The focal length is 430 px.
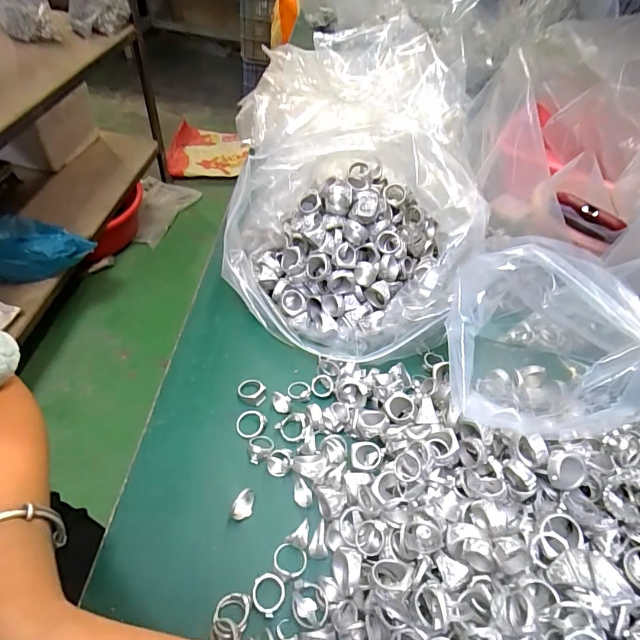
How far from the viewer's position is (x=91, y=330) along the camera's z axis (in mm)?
1277

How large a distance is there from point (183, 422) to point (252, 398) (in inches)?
2.43

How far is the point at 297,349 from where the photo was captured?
0.426 metres

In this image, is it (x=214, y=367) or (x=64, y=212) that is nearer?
(x=214, y=367)

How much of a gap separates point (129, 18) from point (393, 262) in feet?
4.490

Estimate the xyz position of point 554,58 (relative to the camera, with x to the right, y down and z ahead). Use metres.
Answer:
(0.361, -0.402, 0.657)

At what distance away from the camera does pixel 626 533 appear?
27.9 cm

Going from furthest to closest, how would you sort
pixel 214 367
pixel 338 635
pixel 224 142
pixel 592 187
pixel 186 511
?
pixel 224 142 → pixel 592 187 → pixel 214 367 → pixel 186 511 → pixel 338 635

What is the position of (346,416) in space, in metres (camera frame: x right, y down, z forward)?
(0.024, 0.085, 0.375)

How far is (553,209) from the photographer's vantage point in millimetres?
468

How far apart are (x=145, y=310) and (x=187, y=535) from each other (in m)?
1.168

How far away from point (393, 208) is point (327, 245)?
99mm

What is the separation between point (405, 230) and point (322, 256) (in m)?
0.103

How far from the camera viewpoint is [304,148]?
1.351 feet

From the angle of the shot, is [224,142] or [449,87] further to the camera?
[224,142]

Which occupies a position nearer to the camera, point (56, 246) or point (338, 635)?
point (338, 635)

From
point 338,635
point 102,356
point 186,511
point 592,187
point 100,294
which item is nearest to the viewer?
point 338,635

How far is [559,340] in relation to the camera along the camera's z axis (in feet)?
1.490

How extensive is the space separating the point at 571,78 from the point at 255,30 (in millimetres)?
1355

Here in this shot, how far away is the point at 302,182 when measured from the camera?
0.444 meters

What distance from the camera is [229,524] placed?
32.1 centimetres

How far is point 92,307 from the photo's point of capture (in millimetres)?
1318

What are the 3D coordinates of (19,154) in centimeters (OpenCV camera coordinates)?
(-99.5, -55.0, 141.4)
